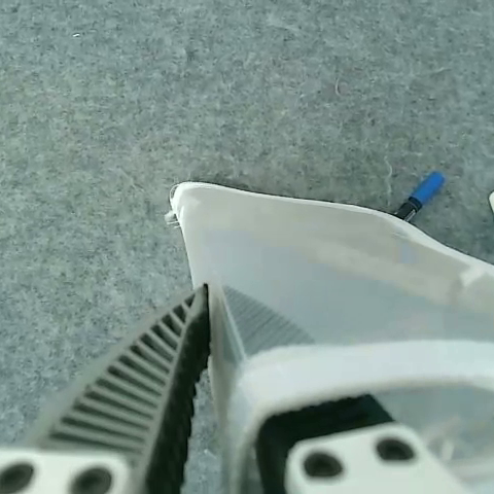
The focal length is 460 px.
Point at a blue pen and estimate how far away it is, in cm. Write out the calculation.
Pixel: (426, 190)
Edge pixels: (400, 217), (441, 174)
Size in the image = √((441 - 400)² + (217 - 174)²) = 59 px
Real size ≈ 3.7 cm
Distance = focal length · real size / size in the image = 460 · 3.7 / 59 = 28.8 cm
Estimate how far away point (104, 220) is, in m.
0.281
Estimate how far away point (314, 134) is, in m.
0.295
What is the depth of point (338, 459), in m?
0.074
